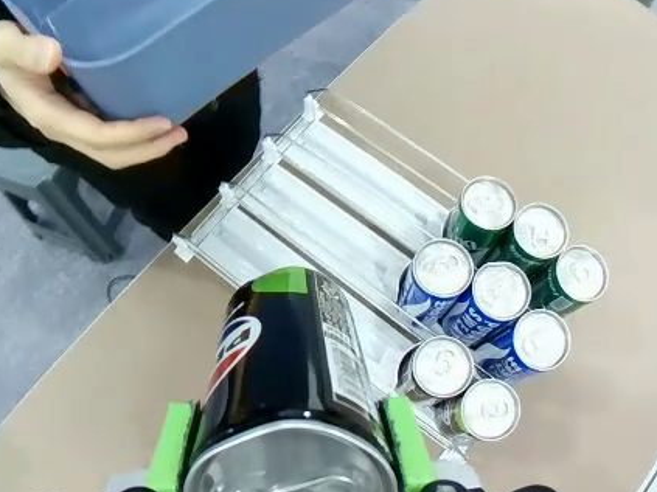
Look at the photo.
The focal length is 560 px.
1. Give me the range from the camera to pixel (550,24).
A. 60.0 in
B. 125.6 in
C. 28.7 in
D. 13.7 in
C
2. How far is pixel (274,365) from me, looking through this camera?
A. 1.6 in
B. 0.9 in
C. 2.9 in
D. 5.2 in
D
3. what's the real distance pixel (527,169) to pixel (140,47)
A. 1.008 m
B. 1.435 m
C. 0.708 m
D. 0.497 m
D
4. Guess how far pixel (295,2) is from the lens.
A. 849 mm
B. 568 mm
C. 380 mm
C
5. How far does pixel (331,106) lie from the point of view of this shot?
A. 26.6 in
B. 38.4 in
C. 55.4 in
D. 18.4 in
A
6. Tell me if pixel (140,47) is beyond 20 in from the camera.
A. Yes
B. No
B
